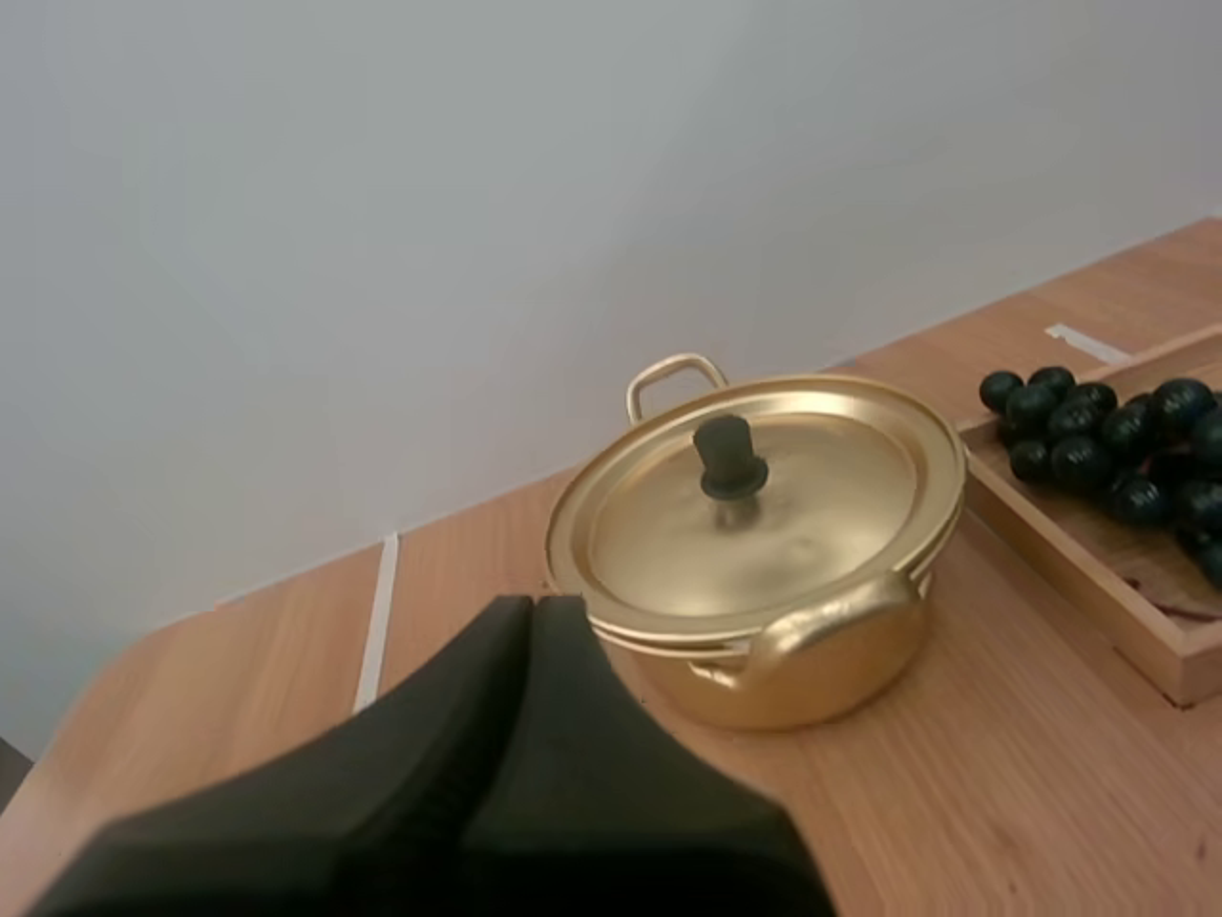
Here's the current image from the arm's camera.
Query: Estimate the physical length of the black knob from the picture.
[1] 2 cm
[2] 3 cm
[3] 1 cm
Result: 2
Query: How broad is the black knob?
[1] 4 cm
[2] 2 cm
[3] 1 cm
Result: 2
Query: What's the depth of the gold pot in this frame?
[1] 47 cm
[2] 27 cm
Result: 2
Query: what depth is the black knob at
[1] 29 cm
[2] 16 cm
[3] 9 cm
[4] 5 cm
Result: 1
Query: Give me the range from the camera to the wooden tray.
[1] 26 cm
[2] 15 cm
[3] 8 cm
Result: 1
